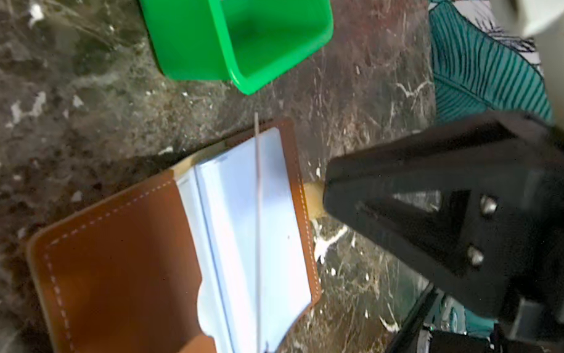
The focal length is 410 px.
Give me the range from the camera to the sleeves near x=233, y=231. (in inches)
7.4 inches
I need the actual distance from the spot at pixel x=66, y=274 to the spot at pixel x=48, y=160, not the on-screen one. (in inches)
1.3 inches
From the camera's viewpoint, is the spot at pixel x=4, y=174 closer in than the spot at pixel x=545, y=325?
yes
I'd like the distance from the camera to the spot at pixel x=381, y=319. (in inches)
14.8 inches
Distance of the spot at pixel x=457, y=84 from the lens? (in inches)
26.8 inches
